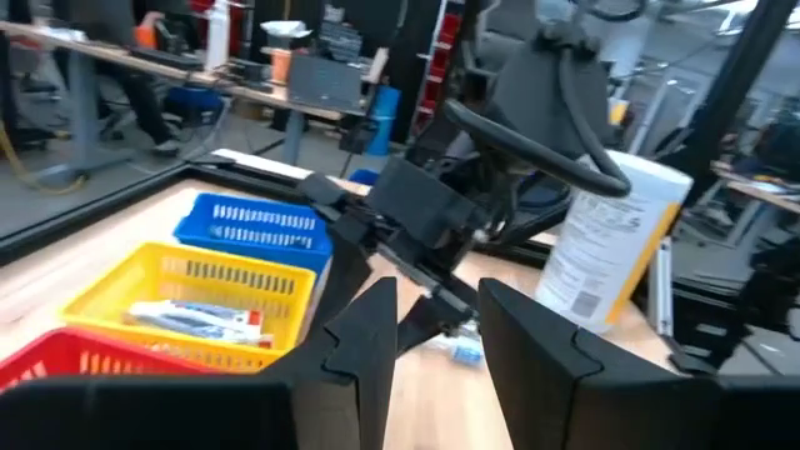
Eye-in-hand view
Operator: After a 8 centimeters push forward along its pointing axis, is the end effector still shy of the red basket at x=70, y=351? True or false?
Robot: true
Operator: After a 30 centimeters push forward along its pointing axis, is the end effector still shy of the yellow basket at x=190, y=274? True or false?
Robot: false
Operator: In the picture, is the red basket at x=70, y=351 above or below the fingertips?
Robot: below
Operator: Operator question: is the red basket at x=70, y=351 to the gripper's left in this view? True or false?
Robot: true
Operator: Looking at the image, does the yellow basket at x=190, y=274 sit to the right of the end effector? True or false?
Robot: false
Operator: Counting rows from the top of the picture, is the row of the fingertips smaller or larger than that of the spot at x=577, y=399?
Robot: smaller
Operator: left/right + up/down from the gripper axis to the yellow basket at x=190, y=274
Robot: 20.5 centimeters left and 10.9 centimeters down
